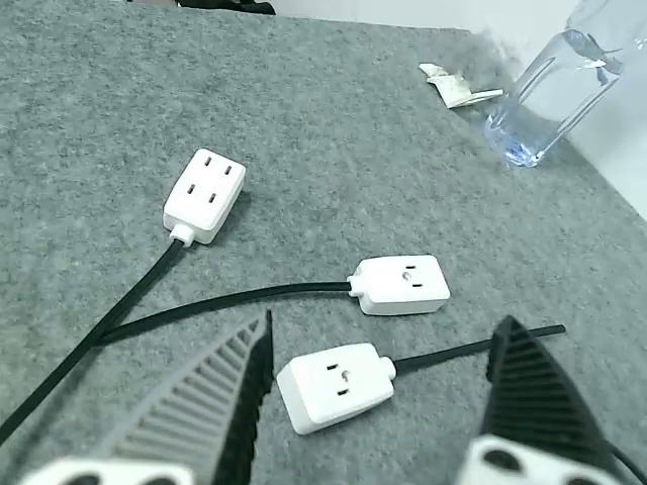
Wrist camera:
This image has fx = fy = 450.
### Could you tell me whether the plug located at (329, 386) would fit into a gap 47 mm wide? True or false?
True.

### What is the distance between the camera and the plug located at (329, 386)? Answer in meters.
0.195 m.

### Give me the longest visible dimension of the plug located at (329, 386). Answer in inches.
2.2 in.

